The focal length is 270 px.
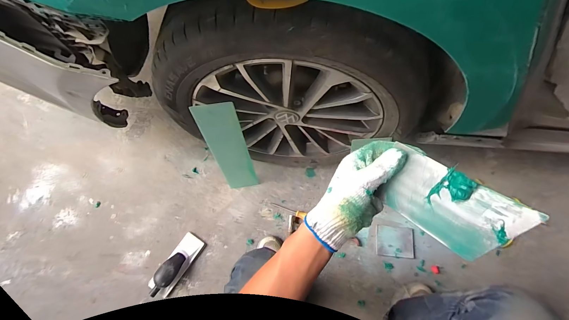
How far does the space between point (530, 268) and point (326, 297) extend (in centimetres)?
67.3

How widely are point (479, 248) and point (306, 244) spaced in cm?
17.7

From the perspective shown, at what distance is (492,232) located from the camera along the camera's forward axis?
0.242m

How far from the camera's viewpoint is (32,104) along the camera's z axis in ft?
3.794

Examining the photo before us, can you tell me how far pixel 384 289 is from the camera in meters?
0.844

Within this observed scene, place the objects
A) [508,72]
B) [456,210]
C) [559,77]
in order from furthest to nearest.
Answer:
[559,77] → [508,72] → [456,210]

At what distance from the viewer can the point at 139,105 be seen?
1.094m

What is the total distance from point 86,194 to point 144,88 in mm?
511

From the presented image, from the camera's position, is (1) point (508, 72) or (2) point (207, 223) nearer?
(1) point (508, 72)

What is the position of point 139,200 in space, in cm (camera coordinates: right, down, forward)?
(-50.9, 14.0, 92.9)

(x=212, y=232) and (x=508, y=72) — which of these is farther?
(x=212, y=232)

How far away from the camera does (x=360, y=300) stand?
33.21 inches

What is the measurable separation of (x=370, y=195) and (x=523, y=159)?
110.0 cm

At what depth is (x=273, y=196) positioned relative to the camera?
94.3cm

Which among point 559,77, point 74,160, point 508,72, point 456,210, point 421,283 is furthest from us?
point 74,160

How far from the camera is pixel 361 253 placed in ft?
2.915

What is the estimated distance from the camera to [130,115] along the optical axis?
1.063 m

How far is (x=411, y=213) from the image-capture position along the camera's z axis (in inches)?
11.87

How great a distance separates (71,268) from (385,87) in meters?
1.092

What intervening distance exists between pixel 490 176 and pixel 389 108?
704mm

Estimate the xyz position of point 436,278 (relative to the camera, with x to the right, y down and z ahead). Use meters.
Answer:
(0.486, 0.378, 0.847)

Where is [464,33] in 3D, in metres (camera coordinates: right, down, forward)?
(0.232, -0.164, 0.343)

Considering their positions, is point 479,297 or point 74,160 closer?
point 479,297
